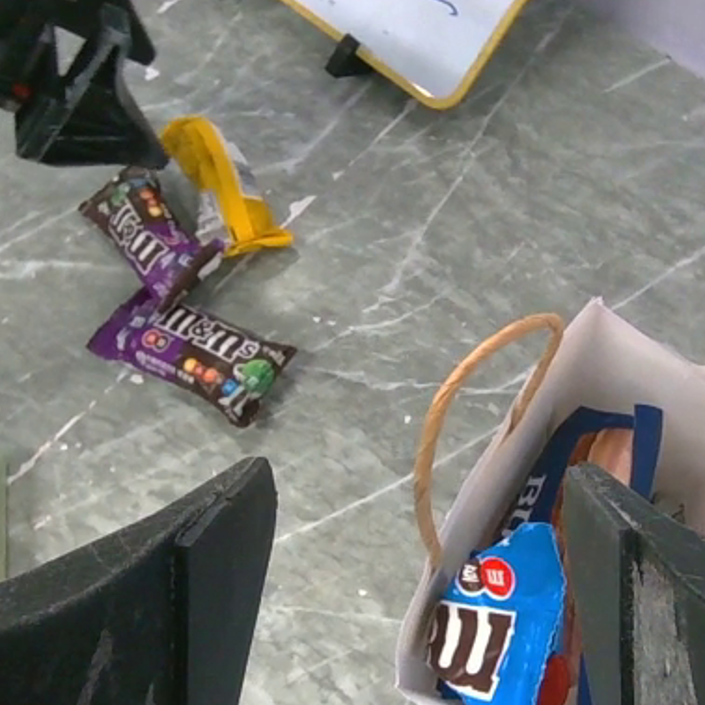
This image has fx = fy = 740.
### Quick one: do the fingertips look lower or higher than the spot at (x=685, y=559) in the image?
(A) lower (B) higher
(B) higher

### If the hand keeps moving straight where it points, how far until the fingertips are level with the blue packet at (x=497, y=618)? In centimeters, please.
0.7 cm.

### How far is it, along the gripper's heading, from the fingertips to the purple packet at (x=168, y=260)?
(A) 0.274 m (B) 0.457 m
(A) 0.274 m

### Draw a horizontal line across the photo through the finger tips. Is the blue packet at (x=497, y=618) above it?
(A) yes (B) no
(B) no

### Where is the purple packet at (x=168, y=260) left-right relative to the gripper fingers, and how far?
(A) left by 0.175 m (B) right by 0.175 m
(A) left by 0.175 m

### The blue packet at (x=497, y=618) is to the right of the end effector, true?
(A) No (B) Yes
(B) Yes

